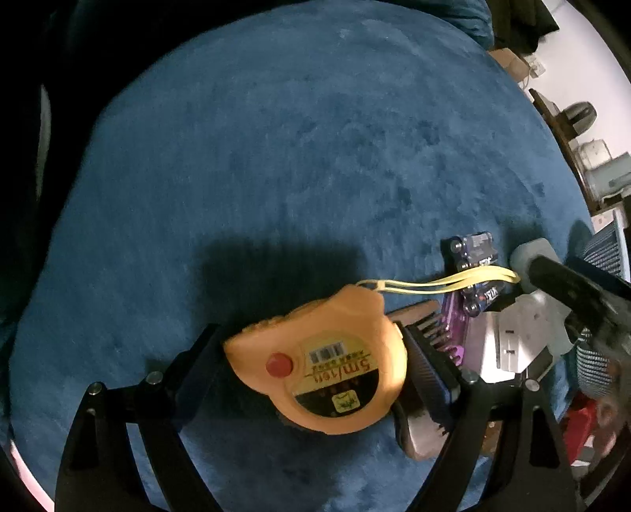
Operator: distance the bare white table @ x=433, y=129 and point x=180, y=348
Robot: not in this picture
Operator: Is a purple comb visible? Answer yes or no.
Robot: yes
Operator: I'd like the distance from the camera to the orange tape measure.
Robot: 87 mm
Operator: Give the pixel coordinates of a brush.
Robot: x=420, y=435
